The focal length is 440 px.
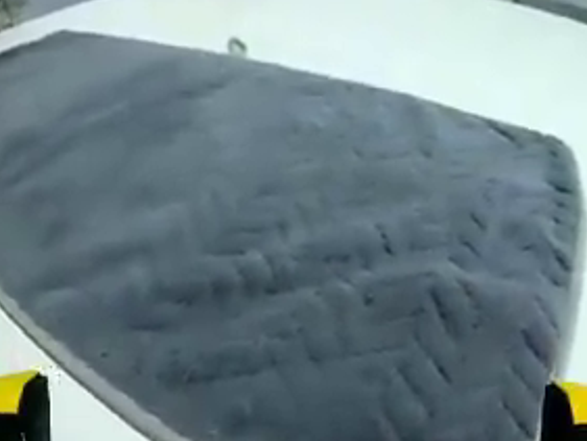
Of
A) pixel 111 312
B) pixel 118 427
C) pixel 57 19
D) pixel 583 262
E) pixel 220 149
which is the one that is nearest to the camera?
pixel 118 427

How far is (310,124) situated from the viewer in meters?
0.331

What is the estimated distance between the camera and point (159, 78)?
16.14 inches

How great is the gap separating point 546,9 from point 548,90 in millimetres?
2148

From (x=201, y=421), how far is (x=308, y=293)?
77mm

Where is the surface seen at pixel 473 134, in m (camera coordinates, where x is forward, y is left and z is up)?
(0.322, -0.141, 0.065)

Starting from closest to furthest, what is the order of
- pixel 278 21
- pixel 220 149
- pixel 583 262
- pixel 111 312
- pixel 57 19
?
pixel 111 312 < pixel 583 262 < pixel 220 149 < pixel 278 21 < pixel 57 19

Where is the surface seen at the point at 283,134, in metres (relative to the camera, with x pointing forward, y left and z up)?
(0.320, 0.007, 0.063)

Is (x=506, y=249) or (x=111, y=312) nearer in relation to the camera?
(x=111, y=312)

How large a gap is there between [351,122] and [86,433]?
0.916 ft

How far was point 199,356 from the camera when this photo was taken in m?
0.175

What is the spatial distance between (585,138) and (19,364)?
0.446 meters

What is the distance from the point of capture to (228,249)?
0.742ft

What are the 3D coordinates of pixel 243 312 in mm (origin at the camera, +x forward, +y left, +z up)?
(194, 22, -41)

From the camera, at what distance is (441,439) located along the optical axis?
0.142 meters

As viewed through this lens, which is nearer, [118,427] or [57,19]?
[118,427]

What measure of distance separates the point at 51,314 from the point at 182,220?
0.300 feet

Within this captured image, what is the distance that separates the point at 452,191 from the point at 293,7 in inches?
20.89

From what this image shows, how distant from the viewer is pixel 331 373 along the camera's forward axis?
0.169 meters

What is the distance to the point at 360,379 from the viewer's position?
0.166 m

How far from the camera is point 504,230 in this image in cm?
23.3

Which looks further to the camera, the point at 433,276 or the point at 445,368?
the point at 433,276

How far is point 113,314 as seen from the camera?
0.191 meters
